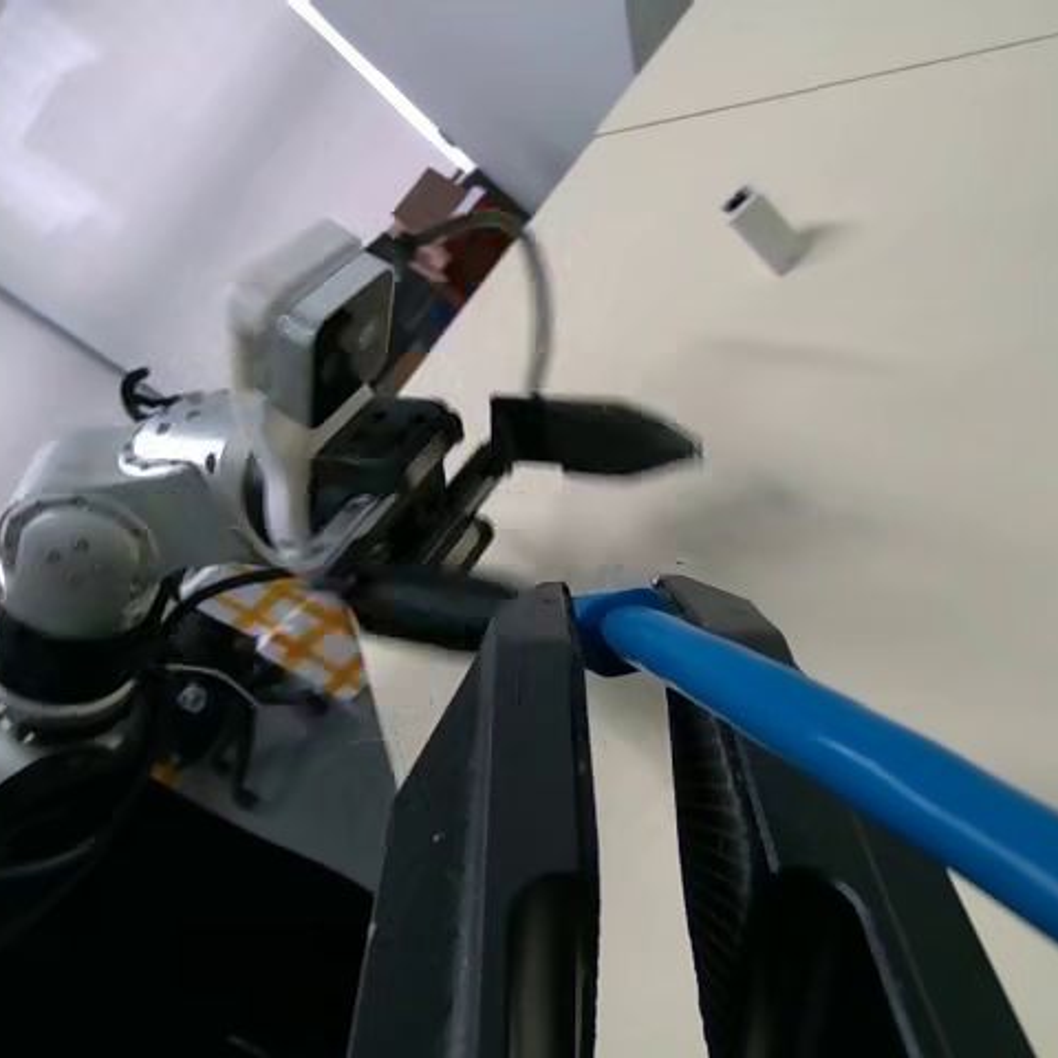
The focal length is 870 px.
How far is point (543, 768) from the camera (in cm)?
6.4
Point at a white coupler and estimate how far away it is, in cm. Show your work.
Pixel: (765, 228)
Edge pixels: (733, 196), (797, 260)
Apparent size = √((797 - 733)² + (260 - 196)²) = 91 px
Physical size ≈ 4.1 cm
Depth = focal length · physical size / apparent size = 870 · 4.1 / 91 = 39.2 cm
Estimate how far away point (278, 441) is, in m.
0.246
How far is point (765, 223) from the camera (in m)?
0.367
